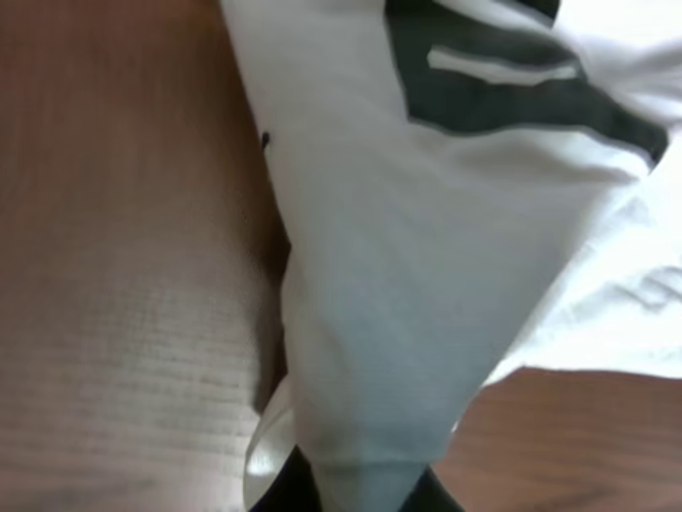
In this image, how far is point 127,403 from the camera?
0.605 feet

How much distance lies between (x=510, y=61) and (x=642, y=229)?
0.098 m

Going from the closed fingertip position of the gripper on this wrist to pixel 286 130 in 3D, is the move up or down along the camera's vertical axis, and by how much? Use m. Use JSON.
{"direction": "up", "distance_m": 0.081}

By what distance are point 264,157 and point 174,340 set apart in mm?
80

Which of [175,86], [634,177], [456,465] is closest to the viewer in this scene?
[175,86]

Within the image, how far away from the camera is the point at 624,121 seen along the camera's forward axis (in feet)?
0.628

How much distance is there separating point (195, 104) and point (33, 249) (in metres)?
0.079

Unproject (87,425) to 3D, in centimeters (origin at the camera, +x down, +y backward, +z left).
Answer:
(6.7, -18.3, 10.0)

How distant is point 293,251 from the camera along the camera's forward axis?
18.0 centimetres

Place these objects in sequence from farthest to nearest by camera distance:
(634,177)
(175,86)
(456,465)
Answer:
(456,465) → (634,177) → (175,86)

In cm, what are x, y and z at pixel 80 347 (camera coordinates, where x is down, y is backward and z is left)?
(3.5, -17.8, 9.9)

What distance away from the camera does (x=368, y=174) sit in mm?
176

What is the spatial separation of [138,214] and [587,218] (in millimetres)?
176

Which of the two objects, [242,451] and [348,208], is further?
[242,451]

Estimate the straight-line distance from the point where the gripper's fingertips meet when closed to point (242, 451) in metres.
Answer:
0.120

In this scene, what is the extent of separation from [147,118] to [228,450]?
0.136 meters

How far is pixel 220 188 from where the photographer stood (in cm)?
17.8

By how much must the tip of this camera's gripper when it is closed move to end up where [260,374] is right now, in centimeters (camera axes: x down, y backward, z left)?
(1.5, -9.6, 3.5)

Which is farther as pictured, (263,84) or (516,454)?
(516,454)

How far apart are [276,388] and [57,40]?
0.497 feet

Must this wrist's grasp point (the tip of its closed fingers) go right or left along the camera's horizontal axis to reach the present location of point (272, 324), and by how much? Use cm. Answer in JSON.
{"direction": "left", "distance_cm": 3.0}

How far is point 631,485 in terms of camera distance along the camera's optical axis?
0.234m

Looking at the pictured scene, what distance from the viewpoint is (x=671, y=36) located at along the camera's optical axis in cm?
19.5

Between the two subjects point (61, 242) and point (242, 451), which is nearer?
point (61, 242)

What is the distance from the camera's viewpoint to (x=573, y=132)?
0.183 m

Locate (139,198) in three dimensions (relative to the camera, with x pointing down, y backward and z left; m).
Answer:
(-0.021, -0.173, 0.075)

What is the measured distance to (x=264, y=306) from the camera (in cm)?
18.8
